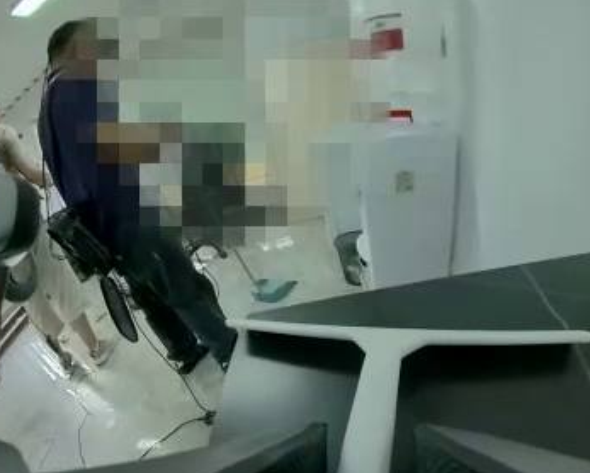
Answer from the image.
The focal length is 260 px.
The surface at [561, 262] — depth (inches)? Leave out the unit. 6.3
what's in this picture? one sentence A tilted, partly pixelated indoor view shows a person in a dark top and trousers standing on a shiny floor with cables, another person partly visible at the left, a white cabinet-like unit at the back, and a dark surface with a pale T-shaped piece in the foreground.
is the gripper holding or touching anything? No clear sign it's holding anything
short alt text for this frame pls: Tilted, partly pixelated view of people in a room
Which lies at a shorter distance from the camera: the point near [529, 303] or the surface at [412, 256]? point near [529, 303]
The surface at [226, 307] is further than the surface at [456, 247] by how much (inches)? Leave out the unit. 45.9
I need to know: is the surface at [306, 273] over 30in from the camera? Yes.
